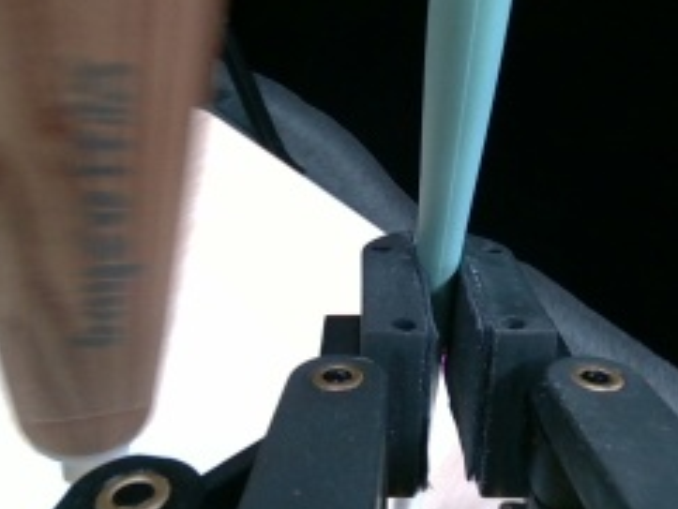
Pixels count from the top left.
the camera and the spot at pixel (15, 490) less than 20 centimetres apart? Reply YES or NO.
NO
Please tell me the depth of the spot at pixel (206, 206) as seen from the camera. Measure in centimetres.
57.2
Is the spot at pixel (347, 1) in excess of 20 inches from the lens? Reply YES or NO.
YES
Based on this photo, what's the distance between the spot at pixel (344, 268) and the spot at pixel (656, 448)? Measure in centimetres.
50.5
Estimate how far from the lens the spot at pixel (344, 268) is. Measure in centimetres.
56.4
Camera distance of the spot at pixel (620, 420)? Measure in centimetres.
6.5
